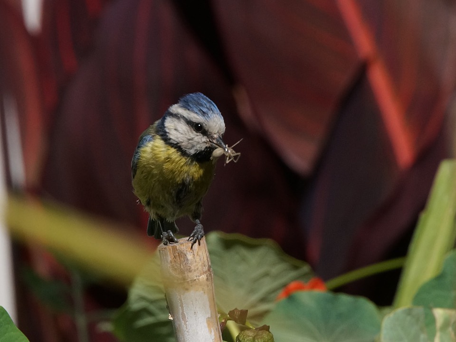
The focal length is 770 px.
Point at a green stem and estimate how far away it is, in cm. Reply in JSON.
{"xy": [365, 272], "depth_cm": 51.4}
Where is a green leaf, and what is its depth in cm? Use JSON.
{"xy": [251, 272], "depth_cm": 46.8}
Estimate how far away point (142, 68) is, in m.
0.68
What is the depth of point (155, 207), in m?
0.42
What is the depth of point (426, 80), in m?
0.69
